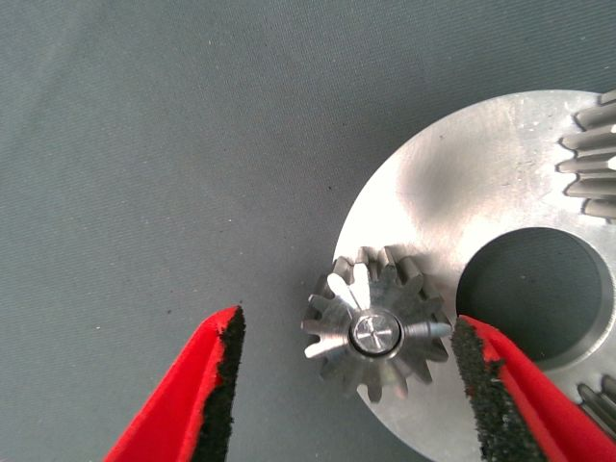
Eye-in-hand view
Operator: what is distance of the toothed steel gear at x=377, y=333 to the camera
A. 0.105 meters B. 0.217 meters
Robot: A
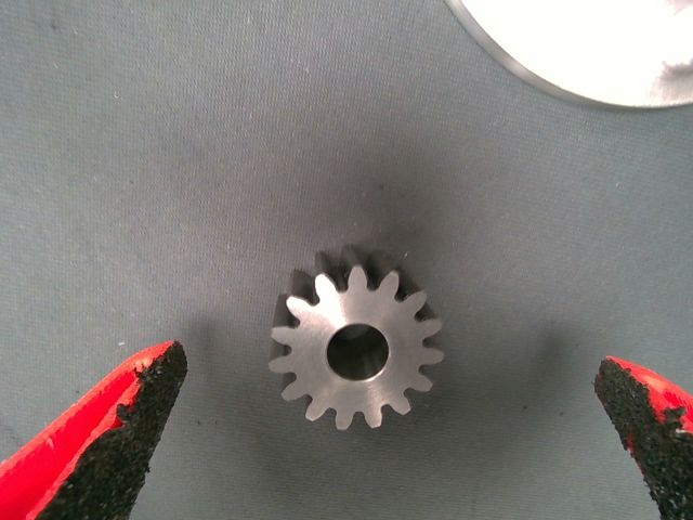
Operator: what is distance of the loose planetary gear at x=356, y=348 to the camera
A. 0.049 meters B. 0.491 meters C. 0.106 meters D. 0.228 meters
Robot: C
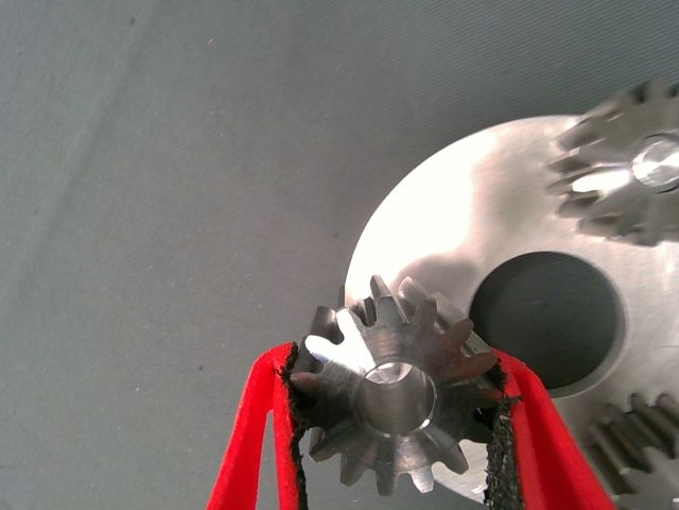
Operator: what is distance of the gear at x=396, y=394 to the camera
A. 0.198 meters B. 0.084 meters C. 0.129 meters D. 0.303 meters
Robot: B
